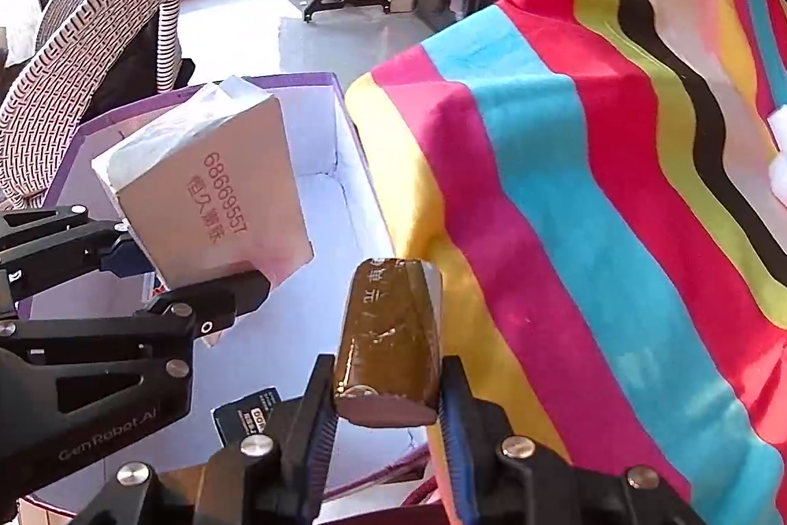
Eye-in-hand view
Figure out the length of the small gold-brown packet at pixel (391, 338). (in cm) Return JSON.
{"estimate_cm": 4.9}
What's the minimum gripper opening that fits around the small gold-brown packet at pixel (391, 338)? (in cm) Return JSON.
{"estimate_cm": 2.7}
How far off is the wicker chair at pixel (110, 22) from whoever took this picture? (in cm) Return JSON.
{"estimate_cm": 31.9}
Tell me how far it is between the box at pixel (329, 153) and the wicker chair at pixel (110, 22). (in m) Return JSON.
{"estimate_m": 0.287}
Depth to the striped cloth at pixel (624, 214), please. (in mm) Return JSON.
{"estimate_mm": 210}
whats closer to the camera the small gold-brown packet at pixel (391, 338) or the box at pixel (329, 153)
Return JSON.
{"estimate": "small gold-brown packet"}
